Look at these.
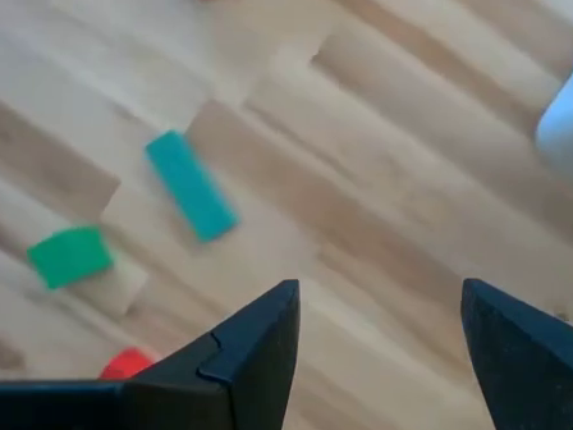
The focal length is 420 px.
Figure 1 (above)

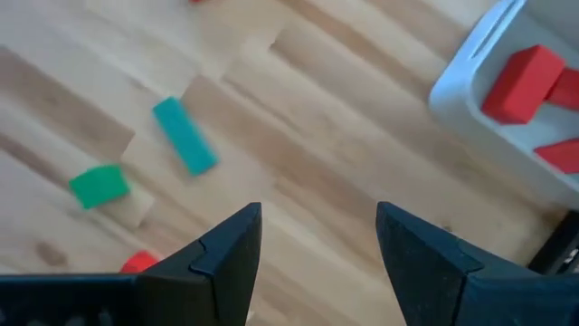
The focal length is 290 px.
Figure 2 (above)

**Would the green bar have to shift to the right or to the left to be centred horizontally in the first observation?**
Right.

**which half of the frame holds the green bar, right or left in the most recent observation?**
Left.

